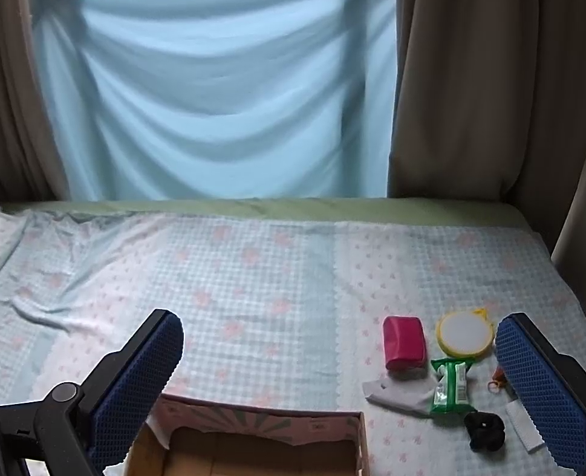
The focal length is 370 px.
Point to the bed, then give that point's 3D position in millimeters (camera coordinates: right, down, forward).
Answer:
(251, 286), at (-91, 104, 797)

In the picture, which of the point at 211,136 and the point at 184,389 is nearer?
the point at 184,389

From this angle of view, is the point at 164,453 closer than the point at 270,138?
Yes

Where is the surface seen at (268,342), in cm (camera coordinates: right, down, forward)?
(-5.0, 19.6, 68.7)

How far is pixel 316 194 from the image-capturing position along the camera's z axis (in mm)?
1296

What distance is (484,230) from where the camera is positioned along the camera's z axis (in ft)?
2.817

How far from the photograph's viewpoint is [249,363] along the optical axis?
0.653 m

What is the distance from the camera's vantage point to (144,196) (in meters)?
1.364

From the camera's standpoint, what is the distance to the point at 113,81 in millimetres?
1089

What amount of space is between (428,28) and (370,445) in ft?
2.798

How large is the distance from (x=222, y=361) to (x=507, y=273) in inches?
25.08

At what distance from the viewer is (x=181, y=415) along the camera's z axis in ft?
1.704

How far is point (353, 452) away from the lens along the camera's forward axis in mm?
501

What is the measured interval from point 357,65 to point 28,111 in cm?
108.5

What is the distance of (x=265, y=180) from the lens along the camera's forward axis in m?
1.274

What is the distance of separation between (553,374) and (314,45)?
108.2 centimetres

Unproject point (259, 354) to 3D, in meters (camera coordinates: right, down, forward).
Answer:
(-0.066, 0.215, 0.668)

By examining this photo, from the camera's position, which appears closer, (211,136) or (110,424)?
(110,424)
